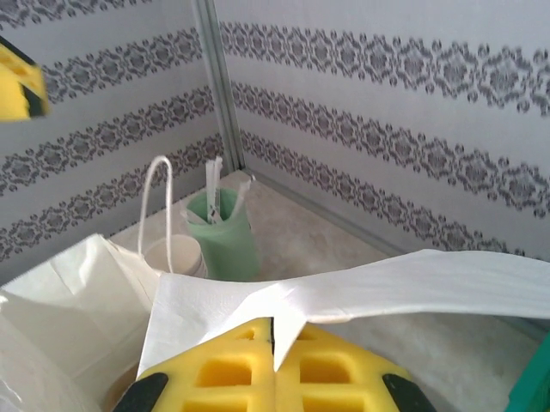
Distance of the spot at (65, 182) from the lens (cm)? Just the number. 73.4
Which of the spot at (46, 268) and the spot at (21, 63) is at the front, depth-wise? spot at (21, 63)
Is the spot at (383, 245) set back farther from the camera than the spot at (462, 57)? yes
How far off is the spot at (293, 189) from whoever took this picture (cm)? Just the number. 87.2
